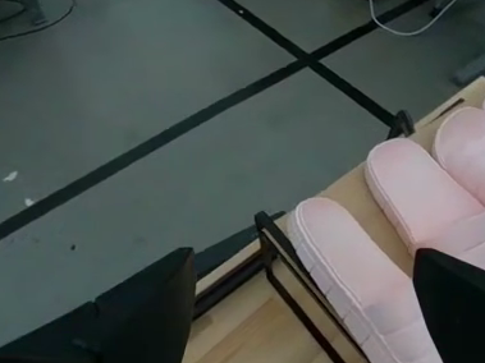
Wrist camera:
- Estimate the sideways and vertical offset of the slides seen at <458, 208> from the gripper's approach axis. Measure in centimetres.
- Right: 18.1 cm and down: 9.6 cm
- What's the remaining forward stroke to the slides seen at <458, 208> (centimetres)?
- 29.3 cm
